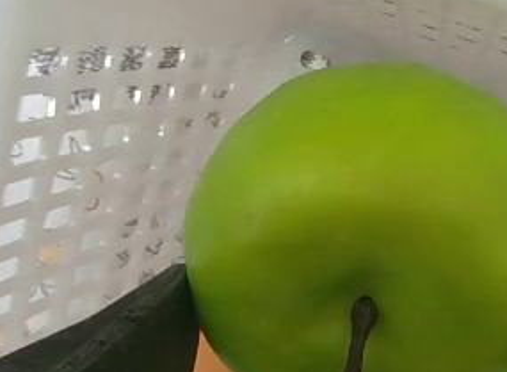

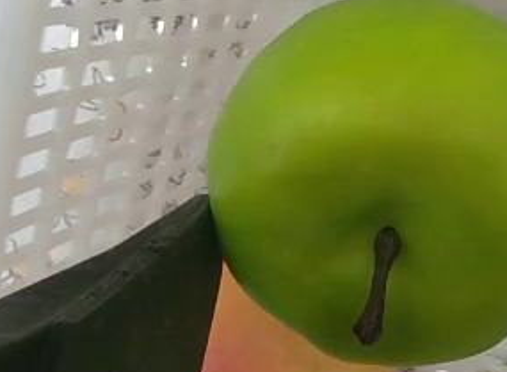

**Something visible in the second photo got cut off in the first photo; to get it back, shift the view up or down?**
down

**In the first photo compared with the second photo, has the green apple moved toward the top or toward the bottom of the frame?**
toward the bottom

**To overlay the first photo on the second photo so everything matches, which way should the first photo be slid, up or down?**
up

